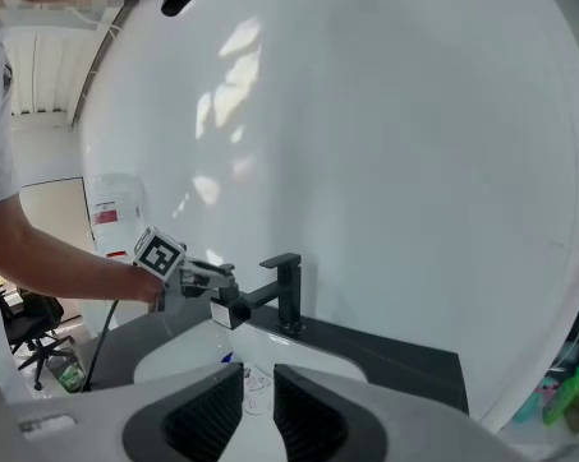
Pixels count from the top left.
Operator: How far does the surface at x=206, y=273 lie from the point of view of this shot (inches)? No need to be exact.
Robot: 13 inches or so.
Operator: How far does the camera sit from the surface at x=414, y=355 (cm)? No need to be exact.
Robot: Roughly 33 centimetres from the viewpoint.
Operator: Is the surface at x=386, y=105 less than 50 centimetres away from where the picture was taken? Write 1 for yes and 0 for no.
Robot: 1
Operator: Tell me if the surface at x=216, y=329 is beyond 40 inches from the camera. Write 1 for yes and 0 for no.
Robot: 0
